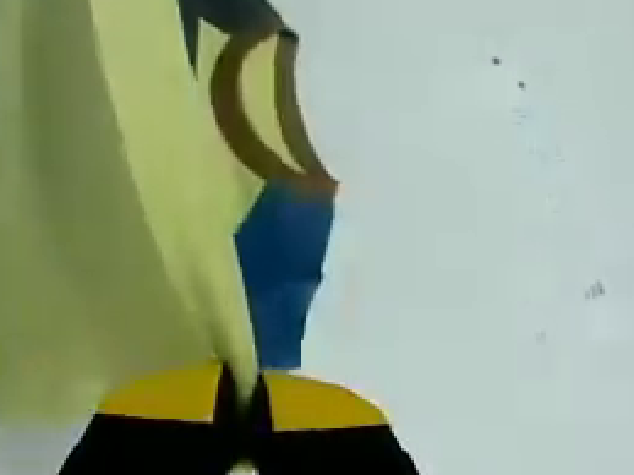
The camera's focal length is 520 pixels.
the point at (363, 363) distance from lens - 0.314 m
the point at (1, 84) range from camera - 0.269 m
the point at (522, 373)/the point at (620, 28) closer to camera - the point at (522, 373)
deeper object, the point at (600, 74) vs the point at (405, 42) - the point at (600, 74)
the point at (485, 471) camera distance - 0.323 m
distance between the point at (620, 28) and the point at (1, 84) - 0.719 m
